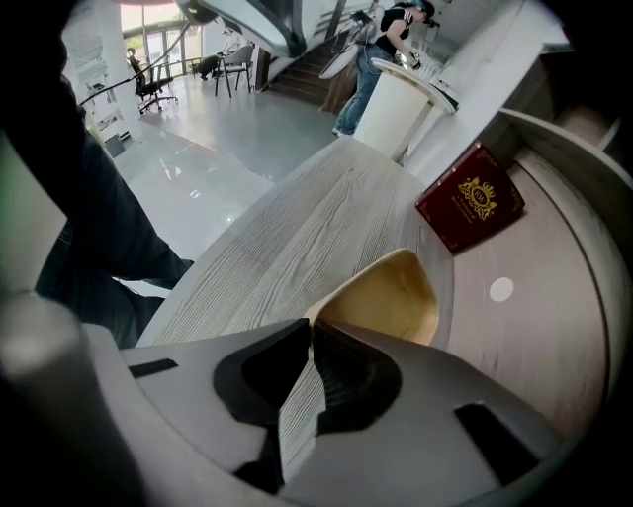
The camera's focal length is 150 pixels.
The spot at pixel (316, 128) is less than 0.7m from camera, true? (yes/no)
No.

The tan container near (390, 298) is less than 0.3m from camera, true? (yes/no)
Yes.

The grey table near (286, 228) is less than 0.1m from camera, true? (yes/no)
No.

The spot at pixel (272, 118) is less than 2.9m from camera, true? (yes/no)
Yes.

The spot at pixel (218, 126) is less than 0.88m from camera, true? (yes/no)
No.

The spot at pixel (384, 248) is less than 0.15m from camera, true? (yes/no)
No.

